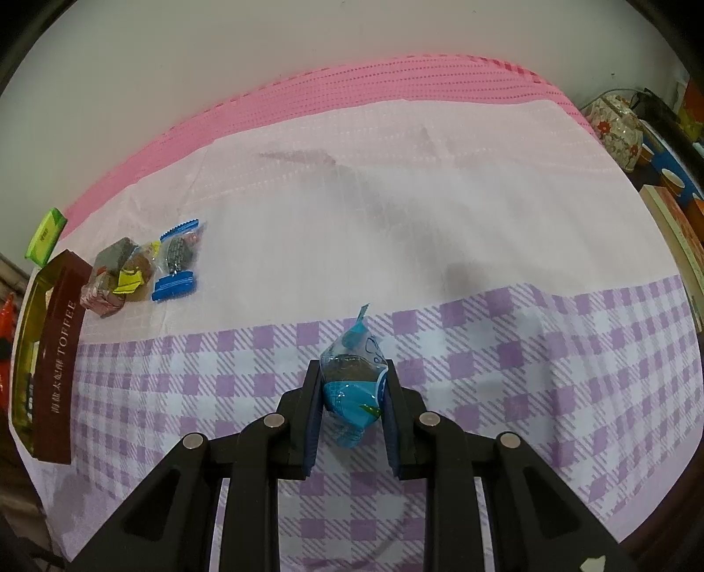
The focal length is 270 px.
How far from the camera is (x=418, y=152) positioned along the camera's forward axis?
0.189 metres

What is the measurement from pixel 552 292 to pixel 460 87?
28.3 cm

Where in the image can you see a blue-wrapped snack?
[352, 378]

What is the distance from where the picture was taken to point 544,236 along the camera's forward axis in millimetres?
142

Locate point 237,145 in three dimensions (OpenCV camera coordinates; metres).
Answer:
(-0.122, -0.166, 0.241)

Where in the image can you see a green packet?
[46, 236]

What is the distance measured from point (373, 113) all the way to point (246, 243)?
0.608 ft

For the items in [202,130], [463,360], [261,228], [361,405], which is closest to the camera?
[361,405]

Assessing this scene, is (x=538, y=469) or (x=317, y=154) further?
(x=317, y=154)

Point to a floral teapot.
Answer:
[616, 128]

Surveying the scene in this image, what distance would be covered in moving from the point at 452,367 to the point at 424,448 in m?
0.061

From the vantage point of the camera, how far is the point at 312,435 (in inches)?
3.18

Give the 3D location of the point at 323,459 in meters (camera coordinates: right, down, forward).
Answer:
(-0.013, 0.077, 0.115)

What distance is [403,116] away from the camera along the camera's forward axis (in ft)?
0.716

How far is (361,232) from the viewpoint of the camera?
0.531ft

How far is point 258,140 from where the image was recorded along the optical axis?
0.237 metres

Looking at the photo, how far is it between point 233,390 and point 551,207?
24.4 centimetres

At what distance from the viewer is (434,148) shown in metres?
0.189

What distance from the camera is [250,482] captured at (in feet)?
0.172

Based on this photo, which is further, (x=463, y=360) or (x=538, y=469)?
(x=463, y=360)
